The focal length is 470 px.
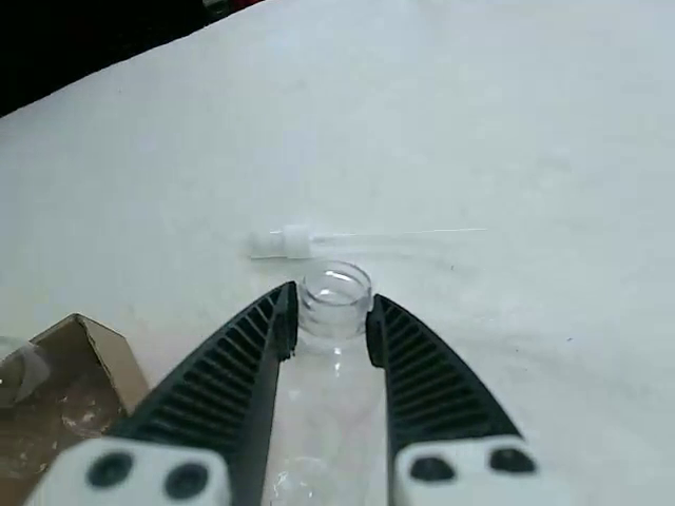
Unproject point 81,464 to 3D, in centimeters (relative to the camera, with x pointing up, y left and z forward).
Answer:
(-3.3, 4.1, 7.4)

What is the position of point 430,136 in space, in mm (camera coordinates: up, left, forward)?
(92, -66, 373)

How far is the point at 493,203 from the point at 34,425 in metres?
0.332

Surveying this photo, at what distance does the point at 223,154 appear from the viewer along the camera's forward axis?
39.4cm

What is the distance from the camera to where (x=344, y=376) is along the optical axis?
0.951ft

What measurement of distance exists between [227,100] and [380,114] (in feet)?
0.454

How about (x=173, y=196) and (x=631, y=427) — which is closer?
(x=631, y=427)

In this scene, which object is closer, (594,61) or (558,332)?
(558,332)

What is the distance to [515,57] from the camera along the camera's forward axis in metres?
0.402

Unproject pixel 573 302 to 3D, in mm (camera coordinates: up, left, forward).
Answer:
(-30, -138, 292)

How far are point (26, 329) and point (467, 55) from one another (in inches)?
15.94

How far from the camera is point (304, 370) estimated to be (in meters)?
0.294

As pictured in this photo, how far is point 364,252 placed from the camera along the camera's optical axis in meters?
0.329

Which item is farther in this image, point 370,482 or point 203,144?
point 203,144

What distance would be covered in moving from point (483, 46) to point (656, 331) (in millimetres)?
270

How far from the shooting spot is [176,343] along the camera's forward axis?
318mm

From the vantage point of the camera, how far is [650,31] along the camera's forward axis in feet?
1.316

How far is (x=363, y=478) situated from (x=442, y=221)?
0.172 meters

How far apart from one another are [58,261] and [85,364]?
104 millimetres

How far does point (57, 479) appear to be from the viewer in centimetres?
7.1

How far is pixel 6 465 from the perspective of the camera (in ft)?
0.945
